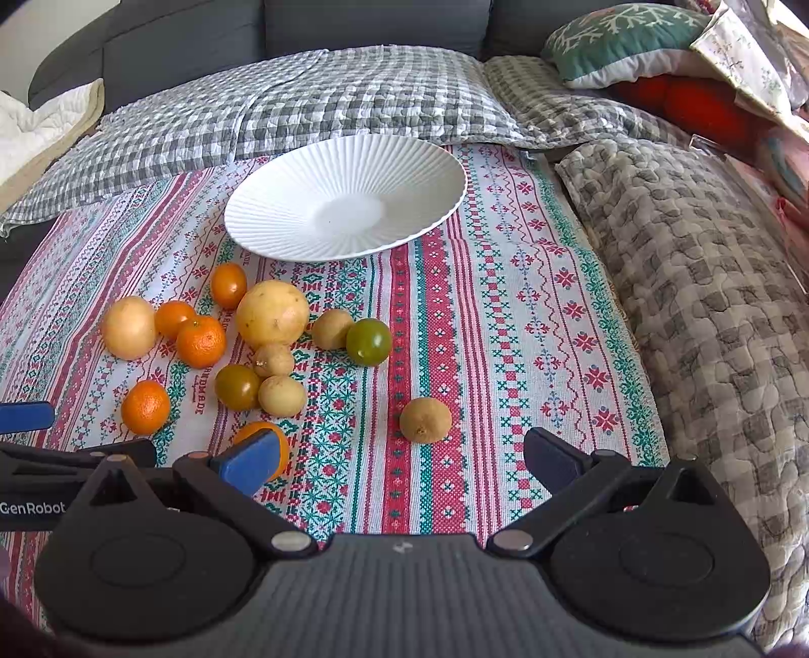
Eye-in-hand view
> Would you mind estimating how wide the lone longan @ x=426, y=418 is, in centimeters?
about 2.9 cm
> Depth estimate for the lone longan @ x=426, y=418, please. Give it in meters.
about 0.191 m
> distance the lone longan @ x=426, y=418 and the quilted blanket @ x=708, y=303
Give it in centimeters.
about 20.9 cm
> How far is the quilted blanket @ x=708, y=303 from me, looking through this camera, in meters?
about 0.193 m
